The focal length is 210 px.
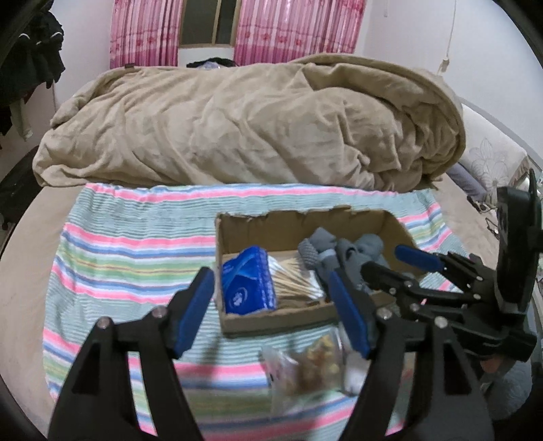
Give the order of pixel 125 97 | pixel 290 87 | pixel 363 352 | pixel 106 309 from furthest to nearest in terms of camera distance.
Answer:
pixel 290 87
pixel 125 97
pixel 106 309
pixel 363 352

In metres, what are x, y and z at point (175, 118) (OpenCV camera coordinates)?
(-0.191, -0.205, 0.357)

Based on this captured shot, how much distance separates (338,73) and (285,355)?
0.556 metres

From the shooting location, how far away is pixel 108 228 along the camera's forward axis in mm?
244

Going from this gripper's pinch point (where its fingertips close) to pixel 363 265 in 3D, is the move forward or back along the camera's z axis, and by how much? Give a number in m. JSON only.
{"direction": "forward", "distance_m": 0.029}

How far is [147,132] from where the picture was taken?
13.02 inches

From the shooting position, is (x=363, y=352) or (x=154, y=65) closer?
(x=363, y=352)

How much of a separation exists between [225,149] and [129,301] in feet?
0.956

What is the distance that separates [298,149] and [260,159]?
71 millimetres

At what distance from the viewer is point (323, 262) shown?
225mm

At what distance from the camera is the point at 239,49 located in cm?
180.3

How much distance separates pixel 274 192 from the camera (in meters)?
0.352

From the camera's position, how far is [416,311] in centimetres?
9.1

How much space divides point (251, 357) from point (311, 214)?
7.23 inches

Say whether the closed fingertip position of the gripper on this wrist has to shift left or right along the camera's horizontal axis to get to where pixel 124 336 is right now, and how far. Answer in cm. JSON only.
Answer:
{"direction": "left", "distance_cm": 6.0}

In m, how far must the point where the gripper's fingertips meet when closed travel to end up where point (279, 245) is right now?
0.150

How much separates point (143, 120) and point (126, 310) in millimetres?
354

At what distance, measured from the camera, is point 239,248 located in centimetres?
26.8

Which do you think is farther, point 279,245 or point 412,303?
point 279,245

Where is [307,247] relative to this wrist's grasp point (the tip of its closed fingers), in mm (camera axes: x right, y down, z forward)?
(42, -4, 93)

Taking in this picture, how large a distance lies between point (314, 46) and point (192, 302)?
296.4 centimetres

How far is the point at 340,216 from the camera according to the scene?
0.892ft

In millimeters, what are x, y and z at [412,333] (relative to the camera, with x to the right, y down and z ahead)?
(59, 47, 61)

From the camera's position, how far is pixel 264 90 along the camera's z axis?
0.421 m

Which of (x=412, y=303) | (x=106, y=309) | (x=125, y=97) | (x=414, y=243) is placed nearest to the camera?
(x=412, y=303)

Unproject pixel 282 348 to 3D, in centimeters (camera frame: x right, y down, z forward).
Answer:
(1.4, 13.7, 19.0)
